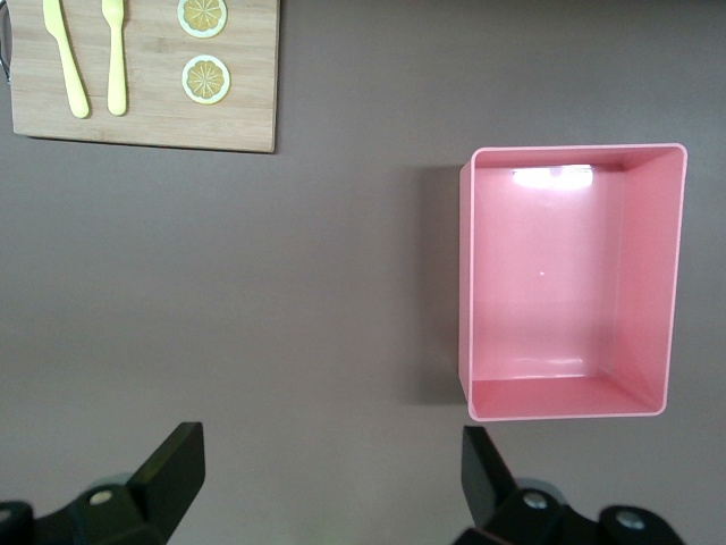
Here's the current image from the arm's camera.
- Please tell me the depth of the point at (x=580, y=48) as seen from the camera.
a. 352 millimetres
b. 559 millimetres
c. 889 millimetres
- b. 559 millimetres
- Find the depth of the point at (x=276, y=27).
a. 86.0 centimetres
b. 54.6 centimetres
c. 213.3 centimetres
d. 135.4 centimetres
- b. 54.6 centimetres
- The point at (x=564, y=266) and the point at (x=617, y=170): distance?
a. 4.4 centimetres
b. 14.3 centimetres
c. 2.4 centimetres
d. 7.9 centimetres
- b. 14.3 centimetres
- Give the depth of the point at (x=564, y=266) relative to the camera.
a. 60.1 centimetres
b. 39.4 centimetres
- a. 60.1 centimetres
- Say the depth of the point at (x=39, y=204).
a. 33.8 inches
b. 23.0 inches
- b. 23.0 inches
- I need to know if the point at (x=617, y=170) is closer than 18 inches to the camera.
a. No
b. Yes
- a. No
